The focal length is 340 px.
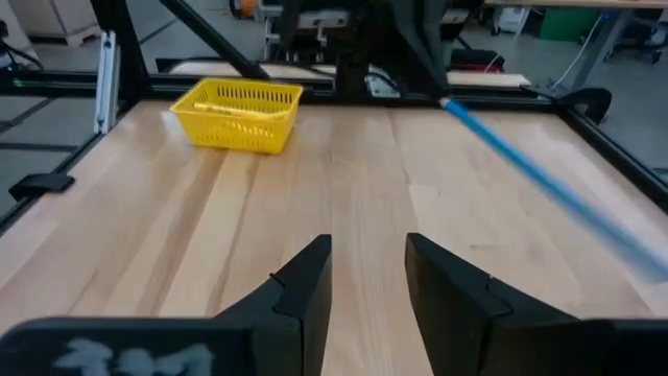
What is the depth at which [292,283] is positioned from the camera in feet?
0.230

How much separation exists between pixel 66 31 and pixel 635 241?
13.648ft

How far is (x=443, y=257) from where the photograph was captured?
0.085 meters

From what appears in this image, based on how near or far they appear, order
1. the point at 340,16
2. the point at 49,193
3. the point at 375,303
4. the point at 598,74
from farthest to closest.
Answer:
the point at 598,74 → the point at 49,193 → the point at 375,303 → the point at 340,16

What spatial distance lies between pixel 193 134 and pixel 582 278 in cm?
47.4

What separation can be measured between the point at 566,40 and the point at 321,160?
4617mm

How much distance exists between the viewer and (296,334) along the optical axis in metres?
0.055

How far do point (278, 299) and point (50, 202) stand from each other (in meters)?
0.428

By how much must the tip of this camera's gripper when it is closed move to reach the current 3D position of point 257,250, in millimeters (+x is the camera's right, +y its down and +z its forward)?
(-87, 41, 217)

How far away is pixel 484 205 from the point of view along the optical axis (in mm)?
393

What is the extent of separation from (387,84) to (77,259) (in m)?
0.498

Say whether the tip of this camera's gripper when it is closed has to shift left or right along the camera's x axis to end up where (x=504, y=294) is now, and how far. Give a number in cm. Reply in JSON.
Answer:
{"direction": "right", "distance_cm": 2.2}

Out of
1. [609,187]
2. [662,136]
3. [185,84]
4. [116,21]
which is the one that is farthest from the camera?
[662,136]

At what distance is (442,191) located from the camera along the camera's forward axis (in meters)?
0.409

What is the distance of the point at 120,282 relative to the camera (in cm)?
29.1

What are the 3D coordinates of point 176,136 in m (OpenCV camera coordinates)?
(-0.230, -0.076, 0.482)

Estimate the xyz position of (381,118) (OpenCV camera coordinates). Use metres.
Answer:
(0.074, -0.114, 0.548)

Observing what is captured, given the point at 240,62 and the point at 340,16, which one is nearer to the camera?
the point at 340,16

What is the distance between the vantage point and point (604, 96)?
0.569 meters

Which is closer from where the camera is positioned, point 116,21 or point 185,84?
point 116,21

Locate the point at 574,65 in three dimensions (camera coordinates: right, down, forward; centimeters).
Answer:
(198.1, -102.5, 275.8)

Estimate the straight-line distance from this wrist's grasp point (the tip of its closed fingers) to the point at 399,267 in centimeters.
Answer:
22.1

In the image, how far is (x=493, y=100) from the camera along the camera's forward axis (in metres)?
0.578

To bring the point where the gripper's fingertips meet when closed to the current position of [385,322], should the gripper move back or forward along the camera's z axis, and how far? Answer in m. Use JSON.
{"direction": "forward", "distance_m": 0.165}

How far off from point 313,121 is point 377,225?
240 mm

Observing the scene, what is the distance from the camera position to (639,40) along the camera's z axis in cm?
363.2

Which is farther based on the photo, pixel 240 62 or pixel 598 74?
pixel 598 74
